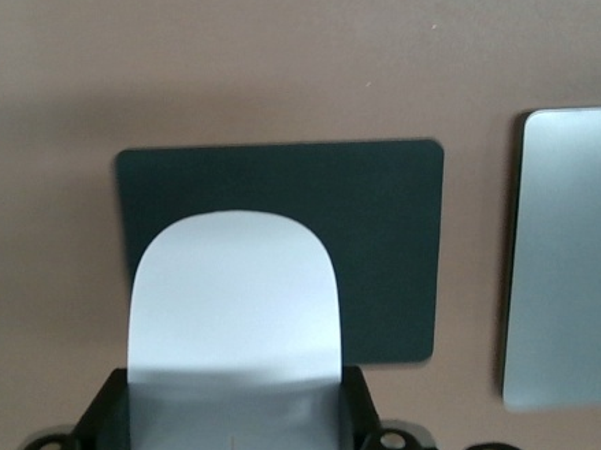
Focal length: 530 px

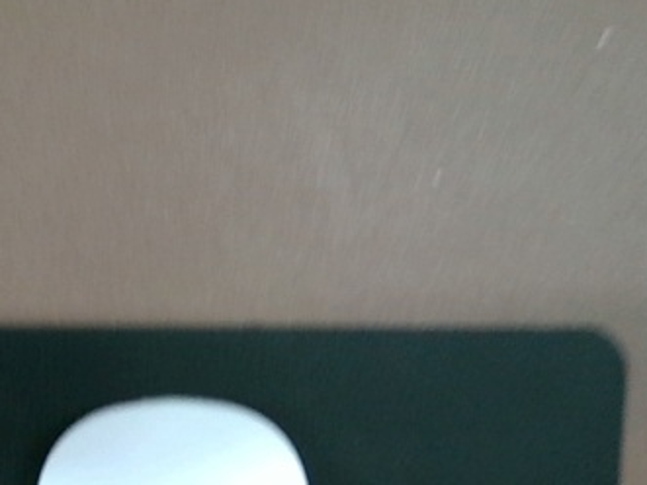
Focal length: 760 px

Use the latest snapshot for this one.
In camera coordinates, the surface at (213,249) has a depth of 163 mm.
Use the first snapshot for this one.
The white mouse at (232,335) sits 154 mm from the camera.
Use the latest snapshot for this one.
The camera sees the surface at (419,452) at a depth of 174 mm.
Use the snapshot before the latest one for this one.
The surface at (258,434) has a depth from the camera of 154 mm.
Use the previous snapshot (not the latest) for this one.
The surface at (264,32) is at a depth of 303 mm.
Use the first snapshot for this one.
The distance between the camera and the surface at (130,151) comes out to 323 mm.
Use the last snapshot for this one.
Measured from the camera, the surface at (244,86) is 165 mm away.
